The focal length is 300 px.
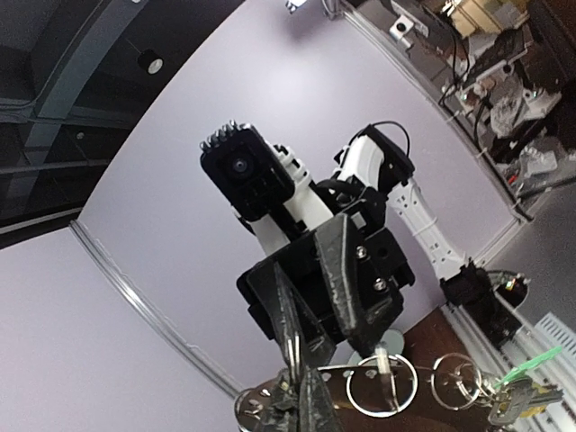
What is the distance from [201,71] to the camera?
70.3cm

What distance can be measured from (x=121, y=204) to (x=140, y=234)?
11.3 cm

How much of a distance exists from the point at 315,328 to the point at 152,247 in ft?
2.658

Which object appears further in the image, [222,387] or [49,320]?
[222,387]

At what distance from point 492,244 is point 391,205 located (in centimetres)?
39.6

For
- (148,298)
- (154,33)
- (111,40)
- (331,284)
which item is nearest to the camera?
(331,284)

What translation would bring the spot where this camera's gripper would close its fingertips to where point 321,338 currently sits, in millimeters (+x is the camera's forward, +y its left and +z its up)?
(66, -13, -11)

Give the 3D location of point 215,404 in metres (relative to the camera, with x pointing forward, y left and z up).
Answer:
(0.824, 0.258, -0.570)

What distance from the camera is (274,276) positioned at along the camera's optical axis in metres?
0.158

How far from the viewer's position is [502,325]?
0.465 meters

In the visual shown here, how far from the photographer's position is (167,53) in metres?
2.583

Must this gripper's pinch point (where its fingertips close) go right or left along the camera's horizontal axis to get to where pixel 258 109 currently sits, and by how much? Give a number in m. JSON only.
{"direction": "left", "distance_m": 0.096}

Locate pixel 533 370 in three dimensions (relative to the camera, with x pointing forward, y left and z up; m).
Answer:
(0.341, -0.375, -0.231)

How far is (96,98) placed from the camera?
90.28 inches

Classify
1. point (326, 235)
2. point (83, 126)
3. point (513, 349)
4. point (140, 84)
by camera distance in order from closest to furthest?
1. point (326, 235)
2. point (513, 349)
3. point (83, 126)
4. point (140, 84)

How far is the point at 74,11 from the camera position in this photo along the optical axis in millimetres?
1337

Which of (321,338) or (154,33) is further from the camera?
(154,33)

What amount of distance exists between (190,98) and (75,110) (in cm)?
227.2

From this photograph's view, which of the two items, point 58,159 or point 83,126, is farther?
point 83,126

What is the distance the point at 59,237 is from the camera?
788 mm

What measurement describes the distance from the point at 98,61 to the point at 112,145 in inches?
53.97

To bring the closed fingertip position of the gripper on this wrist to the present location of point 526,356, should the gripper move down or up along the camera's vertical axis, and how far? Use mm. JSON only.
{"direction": "down", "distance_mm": 167}

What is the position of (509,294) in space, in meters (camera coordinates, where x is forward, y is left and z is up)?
(0.515, -0.445, -0.146)

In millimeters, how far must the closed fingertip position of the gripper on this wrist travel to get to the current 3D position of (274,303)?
52

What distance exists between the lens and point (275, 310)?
5.36 inches

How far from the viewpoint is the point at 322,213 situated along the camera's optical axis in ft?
0.633

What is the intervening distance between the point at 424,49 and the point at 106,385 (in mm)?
1161
